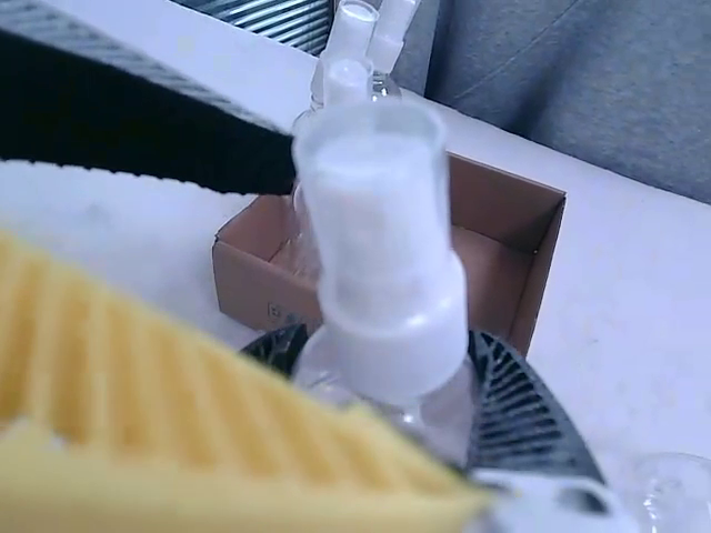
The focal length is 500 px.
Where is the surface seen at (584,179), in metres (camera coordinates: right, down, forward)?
(0.201, -0.080, 0.460)

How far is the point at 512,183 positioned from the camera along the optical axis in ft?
1.06

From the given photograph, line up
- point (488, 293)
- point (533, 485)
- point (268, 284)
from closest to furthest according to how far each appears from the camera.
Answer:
point (533, 485) → point (268, 284) → point (488, 293)

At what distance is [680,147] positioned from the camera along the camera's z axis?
42.5cm

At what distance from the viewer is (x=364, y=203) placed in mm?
80

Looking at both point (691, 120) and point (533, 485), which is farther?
point (691, 120)

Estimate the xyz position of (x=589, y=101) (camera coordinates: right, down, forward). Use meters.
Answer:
(0.195, -0.144, 0.438)

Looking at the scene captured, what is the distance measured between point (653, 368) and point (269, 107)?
0.39m

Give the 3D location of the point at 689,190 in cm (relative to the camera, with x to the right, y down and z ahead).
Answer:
(28.4, -6.7, 44.1)

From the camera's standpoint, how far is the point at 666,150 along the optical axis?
43.1 cm

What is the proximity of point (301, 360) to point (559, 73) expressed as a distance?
420 millimetres

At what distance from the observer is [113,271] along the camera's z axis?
1.028 feet

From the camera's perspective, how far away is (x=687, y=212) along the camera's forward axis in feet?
1.44

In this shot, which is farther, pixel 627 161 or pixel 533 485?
pixel 627 161

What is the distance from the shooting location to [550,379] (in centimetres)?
28.8

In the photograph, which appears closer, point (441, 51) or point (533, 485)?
point (533, 485)

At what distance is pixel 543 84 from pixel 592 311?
0.755 feet

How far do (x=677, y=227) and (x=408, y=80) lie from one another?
0.29 m

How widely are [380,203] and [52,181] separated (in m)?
0.38

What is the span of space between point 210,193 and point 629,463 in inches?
12.69

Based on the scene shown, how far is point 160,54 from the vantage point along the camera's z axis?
549 mm

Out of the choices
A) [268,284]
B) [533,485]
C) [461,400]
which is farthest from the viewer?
[268,284]

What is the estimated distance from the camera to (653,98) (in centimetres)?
41.4
